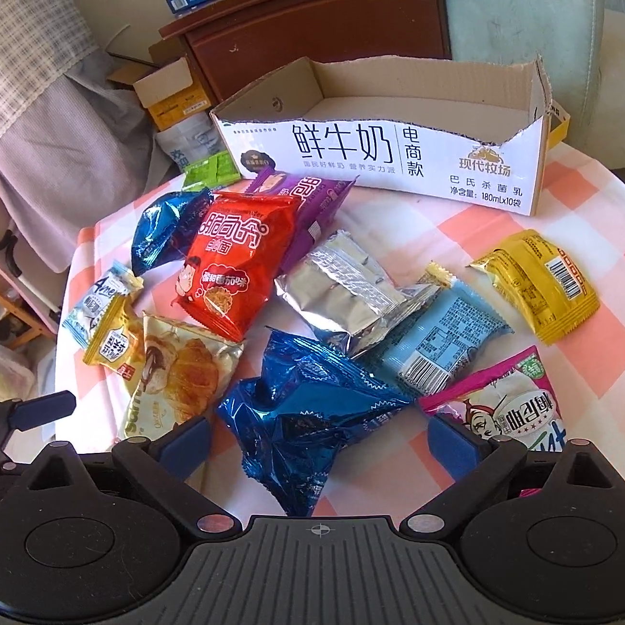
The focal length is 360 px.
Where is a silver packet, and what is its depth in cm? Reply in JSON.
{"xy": [338, 287], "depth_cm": 20.7}
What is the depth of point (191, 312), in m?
0.237
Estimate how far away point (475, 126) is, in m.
0.299
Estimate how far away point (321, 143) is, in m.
0.257
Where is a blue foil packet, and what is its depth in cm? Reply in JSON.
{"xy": [311, 404], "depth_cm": 16.1}
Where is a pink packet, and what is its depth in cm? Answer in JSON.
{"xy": [509, 398], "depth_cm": 15.4}
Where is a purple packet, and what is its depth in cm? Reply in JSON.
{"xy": [322, 196], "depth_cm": 24.5}
